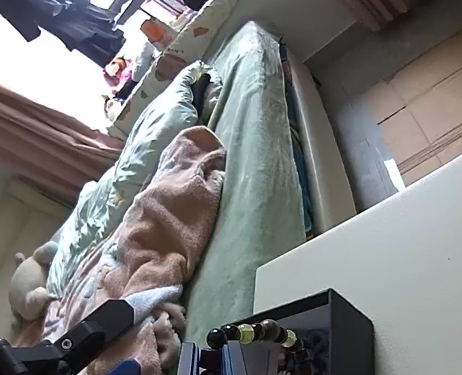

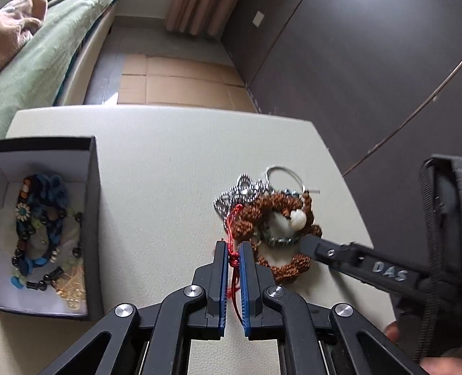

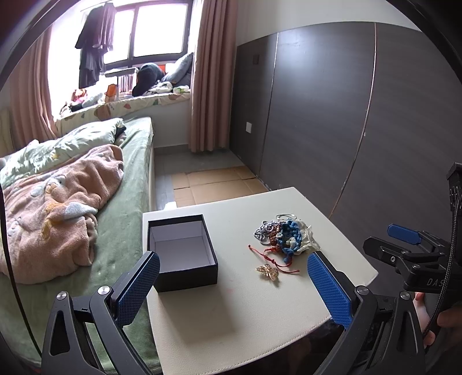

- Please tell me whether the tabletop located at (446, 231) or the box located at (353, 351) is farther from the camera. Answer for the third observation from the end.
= tabletop
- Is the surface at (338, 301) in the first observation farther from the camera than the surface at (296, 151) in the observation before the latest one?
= No
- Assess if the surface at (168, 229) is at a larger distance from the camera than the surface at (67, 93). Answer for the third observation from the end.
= No
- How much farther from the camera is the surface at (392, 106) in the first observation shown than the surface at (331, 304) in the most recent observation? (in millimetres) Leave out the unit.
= 967
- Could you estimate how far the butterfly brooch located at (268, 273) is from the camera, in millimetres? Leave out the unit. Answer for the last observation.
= 290
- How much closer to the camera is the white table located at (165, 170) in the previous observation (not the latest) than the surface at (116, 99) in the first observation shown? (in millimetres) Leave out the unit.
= 2000
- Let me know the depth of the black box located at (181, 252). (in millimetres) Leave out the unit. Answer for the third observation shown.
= 311
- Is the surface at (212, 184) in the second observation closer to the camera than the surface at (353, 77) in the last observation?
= Yes
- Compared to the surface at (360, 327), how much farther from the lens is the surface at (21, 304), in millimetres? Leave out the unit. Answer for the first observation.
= 1084
